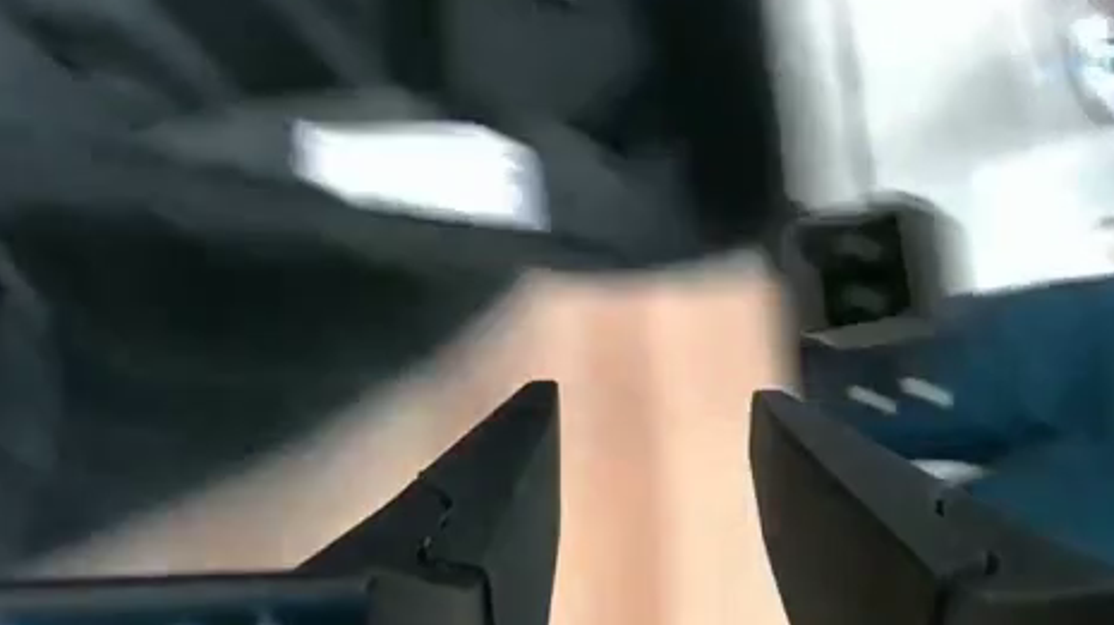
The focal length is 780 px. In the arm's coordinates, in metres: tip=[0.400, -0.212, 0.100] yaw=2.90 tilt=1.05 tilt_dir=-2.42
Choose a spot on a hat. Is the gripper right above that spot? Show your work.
Hat: pixel (109, 257)
Spot straight below the gripper: (366, 497)
Gap right in the picture ≈ -0.058 m
Gap up in the picture ≈ 0.035 m
Picture right, in the arm's axes = (cos(yaw), sin(yaw)) = (cos(2.90), sin(2.90)) = (-0.971, 0.239)
Picture up, in the arm's axes = (-sin(yaw), cos(yaw)) = (-0.239, -0.971)
Move = gap right × picture right + gap up × picture up = -0.058 × (-0.971, 0.239) + 0.035 × (-0.239, -0.971) = (0.048, -0.048) m
Goal = tip + move = (0.400, -0.212) + (0.048, -0.048) = (0.448, -0.260) m
Distance to move = √(0.048² + (-0.048)²) = 0.068 m
Lined up (within 0.02 m)? 0.068 ≥ 0.02, so no
